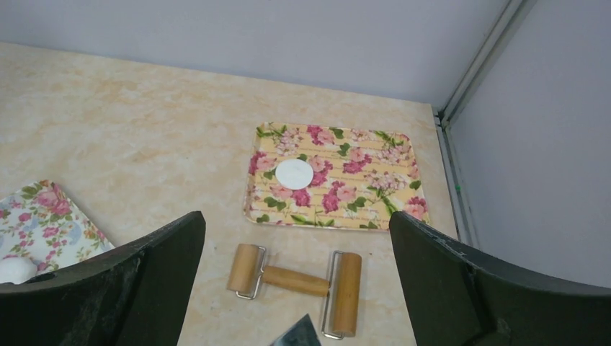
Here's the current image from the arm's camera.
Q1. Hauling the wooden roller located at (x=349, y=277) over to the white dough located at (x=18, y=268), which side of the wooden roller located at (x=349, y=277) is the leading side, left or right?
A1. left

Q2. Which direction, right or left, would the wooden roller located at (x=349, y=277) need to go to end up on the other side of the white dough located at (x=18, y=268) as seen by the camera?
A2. left

